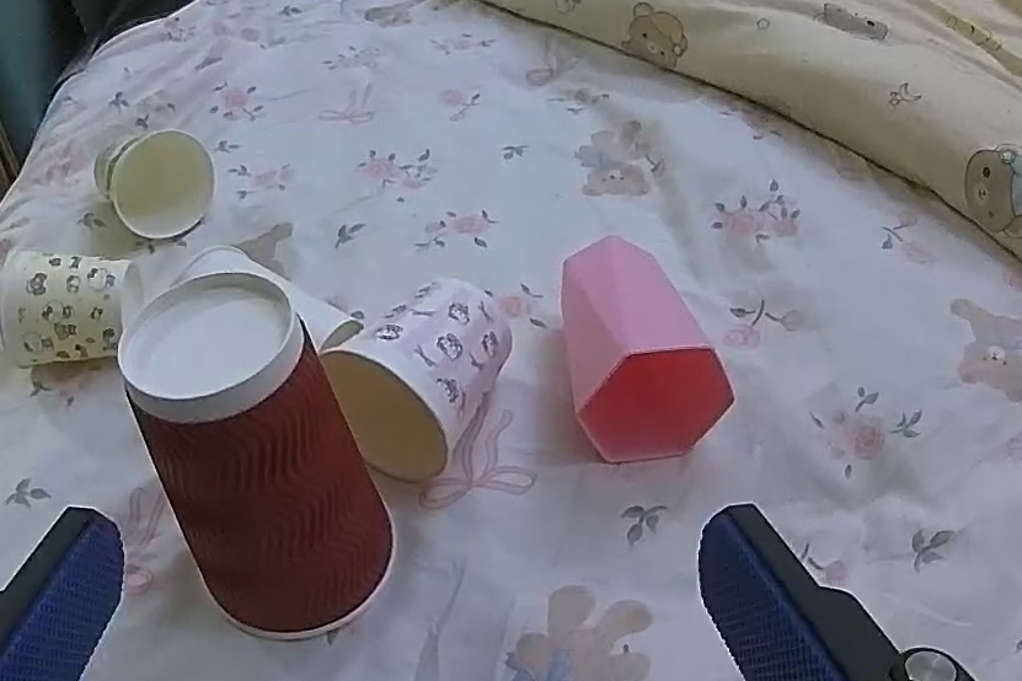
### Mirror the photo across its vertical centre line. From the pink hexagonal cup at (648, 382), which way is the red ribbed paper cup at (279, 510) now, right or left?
right

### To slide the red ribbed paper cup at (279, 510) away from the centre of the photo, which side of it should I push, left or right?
right

